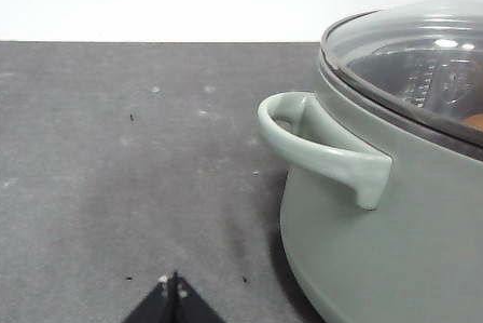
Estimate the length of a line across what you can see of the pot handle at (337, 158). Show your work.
Real size ≈ 6.8 cm
Edges: (265, 99), (381, 194)
Apparent size = √((381 − 265)² + (194 − 99)²) = 150 px
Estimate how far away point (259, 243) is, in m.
0.337
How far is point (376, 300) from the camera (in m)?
0.216
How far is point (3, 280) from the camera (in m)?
0.300
